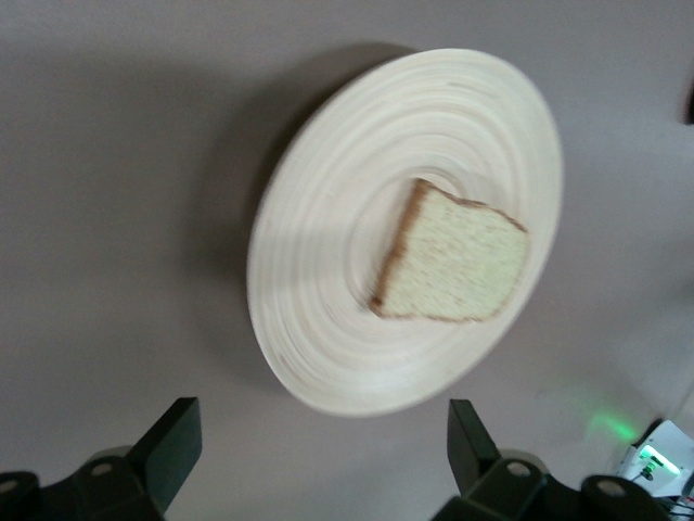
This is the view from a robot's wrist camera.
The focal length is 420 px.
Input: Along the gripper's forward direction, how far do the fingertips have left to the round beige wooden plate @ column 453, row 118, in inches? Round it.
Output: 7 in
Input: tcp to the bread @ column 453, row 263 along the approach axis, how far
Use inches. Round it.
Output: 8 in
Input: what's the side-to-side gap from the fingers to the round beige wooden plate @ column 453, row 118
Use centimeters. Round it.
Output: Right 9 cm
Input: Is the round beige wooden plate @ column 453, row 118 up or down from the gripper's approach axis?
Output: Up
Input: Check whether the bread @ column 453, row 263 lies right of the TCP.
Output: Yes
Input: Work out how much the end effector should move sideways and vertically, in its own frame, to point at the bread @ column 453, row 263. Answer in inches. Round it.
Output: Right 4 in, then up 2 in
